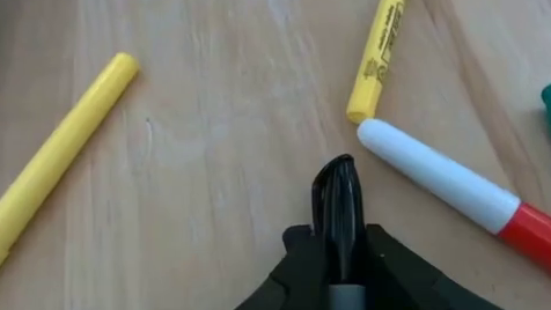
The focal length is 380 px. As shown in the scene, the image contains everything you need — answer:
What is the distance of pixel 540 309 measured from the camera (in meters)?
0.094

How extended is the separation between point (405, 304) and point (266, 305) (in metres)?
0.025

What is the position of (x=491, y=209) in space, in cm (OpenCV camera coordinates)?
(5.9, 1.5, 9.7)

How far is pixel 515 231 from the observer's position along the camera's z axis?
0.309 feet

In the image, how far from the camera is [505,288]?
0.320ft

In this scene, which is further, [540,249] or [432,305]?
[540,249]

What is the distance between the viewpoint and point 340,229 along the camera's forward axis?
0.091m

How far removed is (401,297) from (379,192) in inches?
1.96

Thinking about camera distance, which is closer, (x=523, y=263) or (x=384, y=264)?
(x=384, y=264)

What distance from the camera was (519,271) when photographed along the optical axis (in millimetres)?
99

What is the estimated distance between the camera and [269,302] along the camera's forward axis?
0.064m

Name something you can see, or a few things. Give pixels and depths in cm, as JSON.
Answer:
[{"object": "black-capped marker", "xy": [338, 190], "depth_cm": 9.5}]

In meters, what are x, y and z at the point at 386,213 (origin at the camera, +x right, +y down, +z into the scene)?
(0.033, 0.018, 0.109)

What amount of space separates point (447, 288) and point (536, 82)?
0.310ft

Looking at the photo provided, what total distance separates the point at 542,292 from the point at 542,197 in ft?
0.094

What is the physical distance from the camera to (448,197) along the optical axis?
0.337 feet

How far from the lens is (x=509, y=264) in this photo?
9.9 centimetres

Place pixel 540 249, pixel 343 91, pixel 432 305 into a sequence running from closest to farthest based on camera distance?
pixel 432 305, pixel 540 249, pixel 343 91
